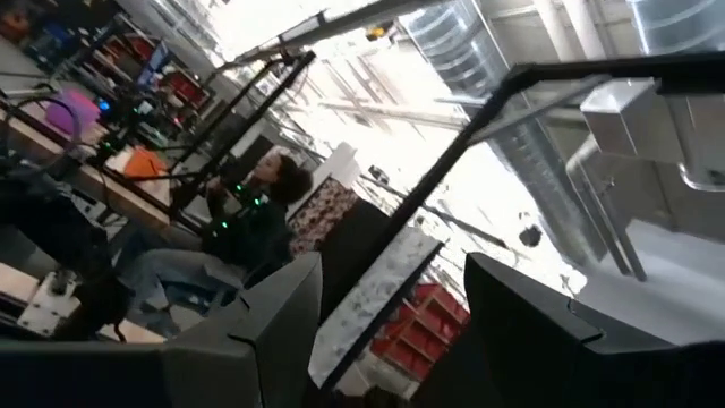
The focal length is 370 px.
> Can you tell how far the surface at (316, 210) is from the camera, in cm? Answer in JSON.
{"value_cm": 467.2}
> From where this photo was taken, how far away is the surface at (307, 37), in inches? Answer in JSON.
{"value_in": 115.9}
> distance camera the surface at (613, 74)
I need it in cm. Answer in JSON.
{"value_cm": 66.6}
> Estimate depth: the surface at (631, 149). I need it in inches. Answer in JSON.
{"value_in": 73.4}
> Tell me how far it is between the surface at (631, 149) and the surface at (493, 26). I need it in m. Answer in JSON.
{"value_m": 1.303}
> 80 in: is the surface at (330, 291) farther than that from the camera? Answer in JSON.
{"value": false}
